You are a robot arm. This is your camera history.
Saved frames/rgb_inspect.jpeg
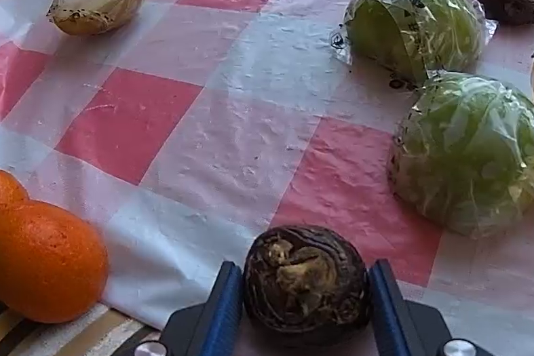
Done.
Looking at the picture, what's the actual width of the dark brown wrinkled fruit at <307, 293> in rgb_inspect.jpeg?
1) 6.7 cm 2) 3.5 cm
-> 2) 3.5 cm
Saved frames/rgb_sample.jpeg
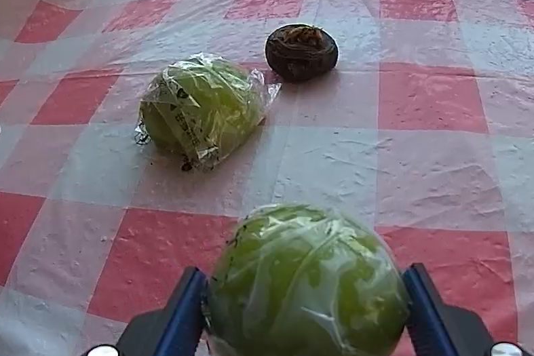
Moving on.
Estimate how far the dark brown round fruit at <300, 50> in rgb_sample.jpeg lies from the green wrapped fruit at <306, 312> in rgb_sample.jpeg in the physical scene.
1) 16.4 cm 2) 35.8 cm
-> 1) 16.4 cm
